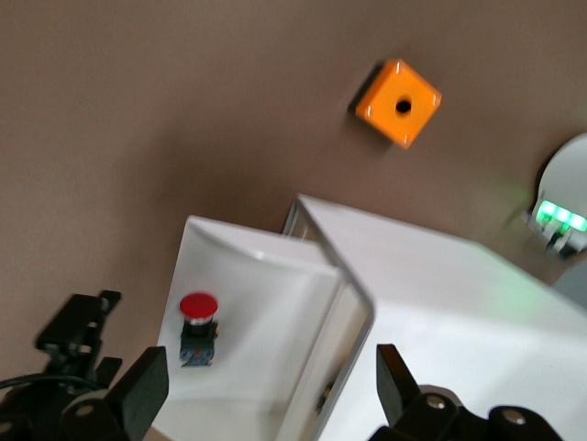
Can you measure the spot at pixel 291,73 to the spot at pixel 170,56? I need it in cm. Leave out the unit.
14.8
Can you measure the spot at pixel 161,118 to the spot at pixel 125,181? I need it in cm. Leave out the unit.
9.9
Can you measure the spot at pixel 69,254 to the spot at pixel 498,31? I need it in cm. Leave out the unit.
67.2
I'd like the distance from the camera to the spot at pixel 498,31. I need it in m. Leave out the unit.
0.484
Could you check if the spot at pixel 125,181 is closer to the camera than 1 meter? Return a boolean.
true
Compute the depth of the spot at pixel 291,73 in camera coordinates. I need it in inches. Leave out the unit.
17.9
